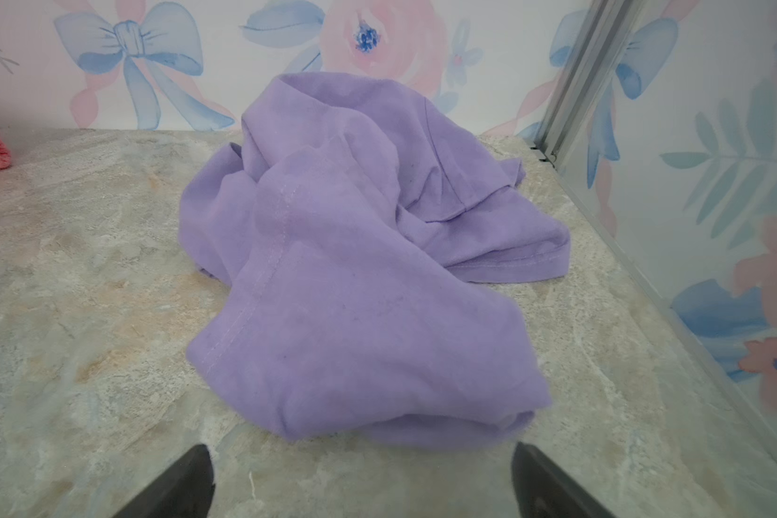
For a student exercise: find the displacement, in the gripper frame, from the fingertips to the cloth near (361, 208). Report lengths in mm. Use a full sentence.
Reaching the cloth near (361, 208) means the fingers travel 2 millimeters left, 45 millimeters up and 102 millimeters forward.
